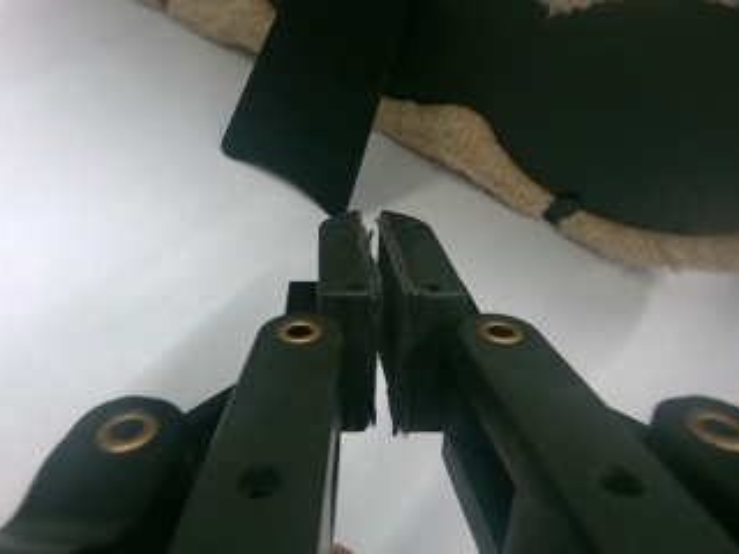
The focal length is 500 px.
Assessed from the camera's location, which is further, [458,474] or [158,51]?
[158,51]

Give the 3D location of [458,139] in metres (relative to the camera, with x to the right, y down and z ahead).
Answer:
(0.032, -0.051, 0.187)

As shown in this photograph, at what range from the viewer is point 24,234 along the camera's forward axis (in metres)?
0.141

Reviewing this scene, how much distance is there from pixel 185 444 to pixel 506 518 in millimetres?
43

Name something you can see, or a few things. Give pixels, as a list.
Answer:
- dark panel [636, 105]

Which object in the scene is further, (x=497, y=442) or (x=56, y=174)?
(x=56, y=174)

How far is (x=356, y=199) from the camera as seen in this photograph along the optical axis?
18.1 cm

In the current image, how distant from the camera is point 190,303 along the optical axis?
5.70 inches

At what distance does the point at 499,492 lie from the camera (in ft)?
0.227

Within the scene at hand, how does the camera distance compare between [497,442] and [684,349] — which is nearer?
[497,442]

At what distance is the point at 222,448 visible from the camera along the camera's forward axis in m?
0.056

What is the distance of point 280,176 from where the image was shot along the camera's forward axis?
17.7 cm

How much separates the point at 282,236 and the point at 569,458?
125mm

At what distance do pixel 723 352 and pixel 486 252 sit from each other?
0.093 metres

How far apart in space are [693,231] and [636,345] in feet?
0.144

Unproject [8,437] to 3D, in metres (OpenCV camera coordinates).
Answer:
(-0.088, 0.039, 0.115)

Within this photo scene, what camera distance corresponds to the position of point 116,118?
0.562 feet

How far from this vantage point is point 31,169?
0.152m
